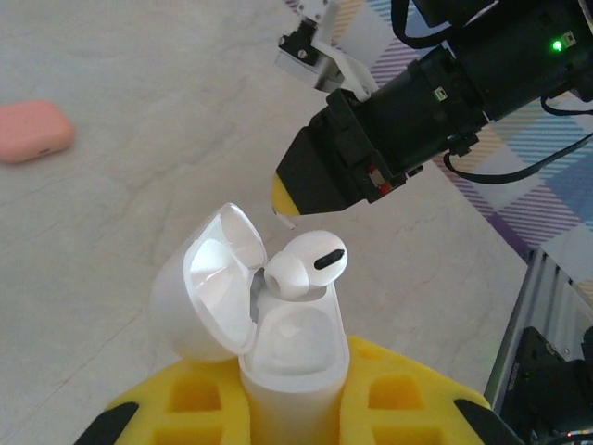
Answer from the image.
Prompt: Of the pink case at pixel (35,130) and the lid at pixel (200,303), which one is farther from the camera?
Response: pink case

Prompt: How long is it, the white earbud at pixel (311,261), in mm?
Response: 22

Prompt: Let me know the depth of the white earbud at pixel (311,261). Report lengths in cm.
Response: 9.1

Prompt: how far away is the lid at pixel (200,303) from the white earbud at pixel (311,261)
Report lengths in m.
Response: 0.038

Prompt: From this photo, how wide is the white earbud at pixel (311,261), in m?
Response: 0.014

